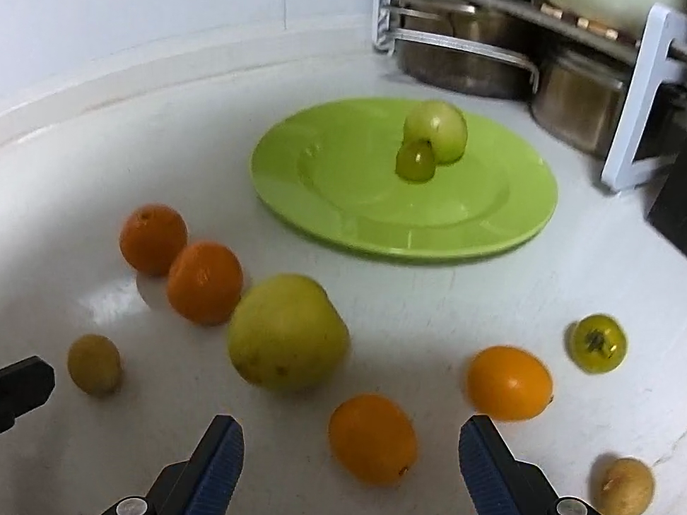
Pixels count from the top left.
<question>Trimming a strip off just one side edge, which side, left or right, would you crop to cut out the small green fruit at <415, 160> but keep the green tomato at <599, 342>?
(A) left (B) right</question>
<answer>A</answer>
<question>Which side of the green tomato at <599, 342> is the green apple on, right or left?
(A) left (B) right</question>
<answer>A</answer>
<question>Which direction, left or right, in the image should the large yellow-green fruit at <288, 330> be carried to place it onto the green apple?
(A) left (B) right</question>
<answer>B</answer>
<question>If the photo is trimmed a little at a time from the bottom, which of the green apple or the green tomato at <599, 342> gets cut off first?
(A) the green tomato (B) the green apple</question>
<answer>A</answer>
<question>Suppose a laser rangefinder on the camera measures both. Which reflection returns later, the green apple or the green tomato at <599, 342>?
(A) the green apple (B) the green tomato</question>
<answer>A</answer>
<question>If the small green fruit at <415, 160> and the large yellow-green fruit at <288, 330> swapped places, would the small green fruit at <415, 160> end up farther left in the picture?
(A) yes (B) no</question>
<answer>A</answer>
